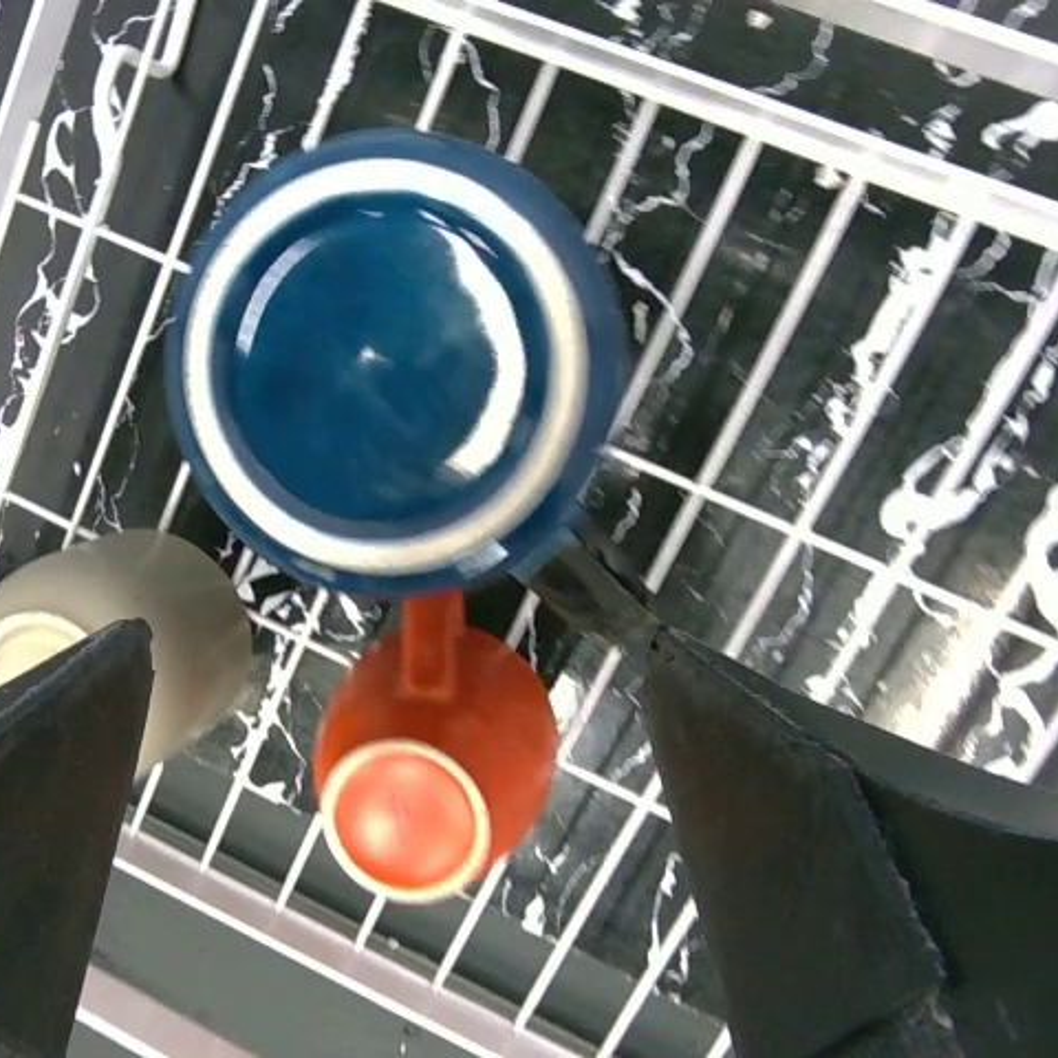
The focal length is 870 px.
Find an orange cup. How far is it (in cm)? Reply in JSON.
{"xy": [439, 739], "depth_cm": 19.1}
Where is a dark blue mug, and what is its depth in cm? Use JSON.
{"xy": [400, 340], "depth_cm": 14.9}
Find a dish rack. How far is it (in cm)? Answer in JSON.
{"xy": [856, 164], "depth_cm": 20.1}
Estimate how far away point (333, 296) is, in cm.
15.0
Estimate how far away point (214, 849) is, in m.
0.316
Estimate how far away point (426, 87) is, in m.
0.264
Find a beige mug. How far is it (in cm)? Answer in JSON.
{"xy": [150, 574], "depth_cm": 22.3}
